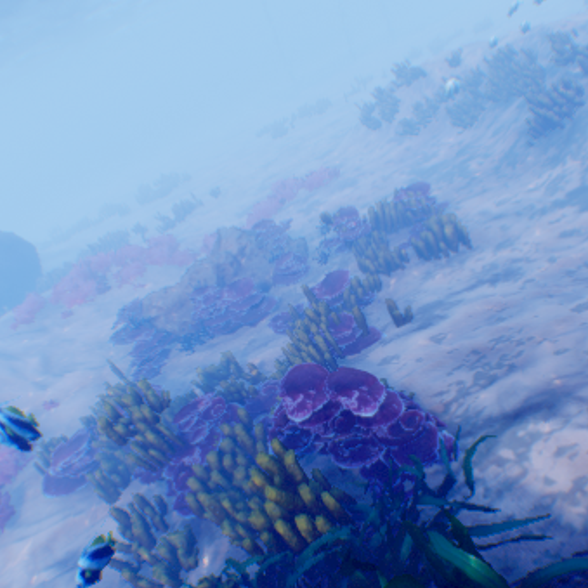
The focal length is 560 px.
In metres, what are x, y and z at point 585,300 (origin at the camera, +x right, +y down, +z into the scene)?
(4.07, 0.13, 7.60)

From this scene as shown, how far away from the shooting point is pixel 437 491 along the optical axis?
543 centimetres

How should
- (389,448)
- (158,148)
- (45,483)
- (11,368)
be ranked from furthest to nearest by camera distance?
(158,148)
(11,368)
(45,483)
(389,448)

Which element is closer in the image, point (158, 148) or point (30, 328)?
point (30, 328)

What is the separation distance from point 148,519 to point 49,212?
214 feet

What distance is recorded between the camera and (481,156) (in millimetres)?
17606

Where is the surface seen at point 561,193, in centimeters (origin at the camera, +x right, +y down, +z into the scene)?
(640, -231, 1338)

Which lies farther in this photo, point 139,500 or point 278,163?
point 278,163

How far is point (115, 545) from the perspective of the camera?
829cm

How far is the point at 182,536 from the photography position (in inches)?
294

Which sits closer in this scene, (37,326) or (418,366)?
(418,366)

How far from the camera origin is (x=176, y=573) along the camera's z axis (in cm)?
728

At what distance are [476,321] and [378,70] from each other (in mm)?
41892

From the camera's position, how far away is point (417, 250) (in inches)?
533

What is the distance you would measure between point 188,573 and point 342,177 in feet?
61.2

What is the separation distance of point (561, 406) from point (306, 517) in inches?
114

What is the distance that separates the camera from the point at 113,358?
1690 centimetres

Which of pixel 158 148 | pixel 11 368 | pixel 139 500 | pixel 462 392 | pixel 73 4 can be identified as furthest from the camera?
pixel 158 148

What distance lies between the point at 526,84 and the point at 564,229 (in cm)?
749

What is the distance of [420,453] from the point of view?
6042 millimetres

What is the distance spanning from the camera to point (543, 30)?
1934cm

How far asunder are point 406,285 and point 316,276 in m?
3.47

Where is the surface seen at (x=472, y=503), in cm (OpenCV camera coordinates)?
(170, 200, 498)
